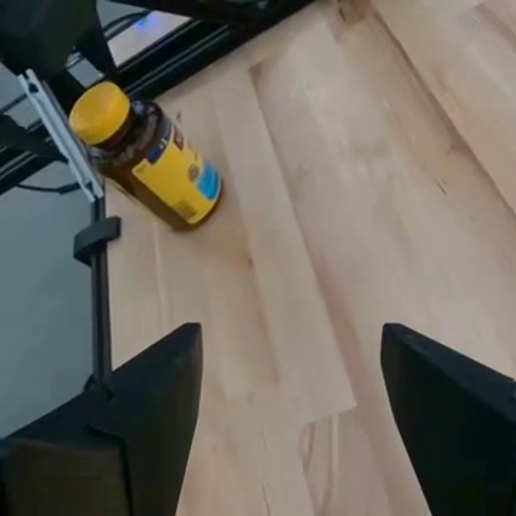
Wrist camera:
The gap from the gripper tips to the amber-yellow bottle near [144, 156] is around 11 in.
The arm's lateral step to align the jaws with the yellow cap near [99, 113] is 5 in to the left.
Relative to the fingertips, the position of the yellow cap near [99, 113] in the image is higher.
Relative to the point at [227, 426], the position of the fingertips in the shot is higher.
